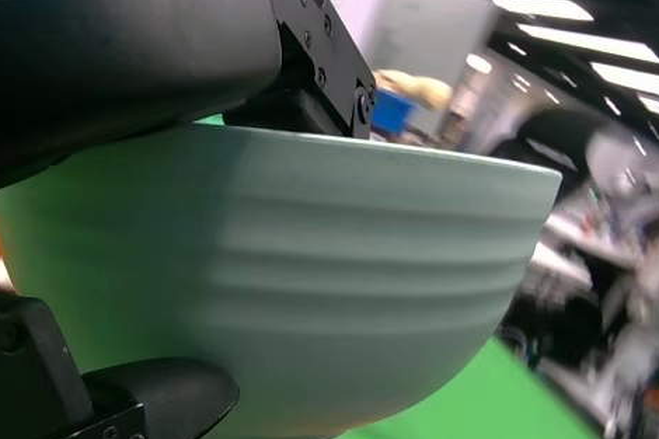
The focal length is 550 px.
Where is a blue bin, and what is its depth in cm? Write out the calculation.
Position in the image: (391, 112)
Edges: (385, 130), (397, 96)
Apparent size = sqrt((397 - 385)**2 + (130 - 96)**2) = 36 px
Real size ~ 7.4 cm
Distance from the camera = focal length * real size / apparent size = 550 * 7.4 / 36 = 113.1 cm
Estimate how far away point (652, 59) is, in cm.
478.8
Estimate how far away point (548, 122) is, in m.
1.968
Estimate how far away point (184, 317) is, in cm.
11.5
